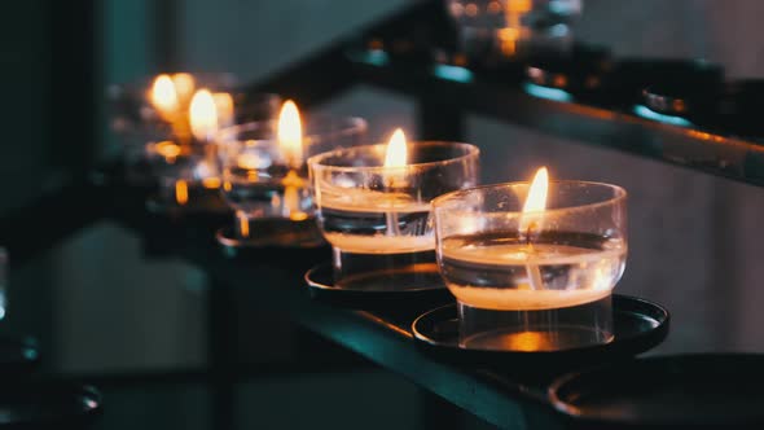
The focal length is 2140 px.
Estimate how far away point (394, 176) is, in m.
0.681
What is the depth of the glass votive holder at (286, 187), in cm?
79.4
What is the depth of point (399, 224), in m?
0.683
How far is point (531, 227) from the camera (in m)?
0.609
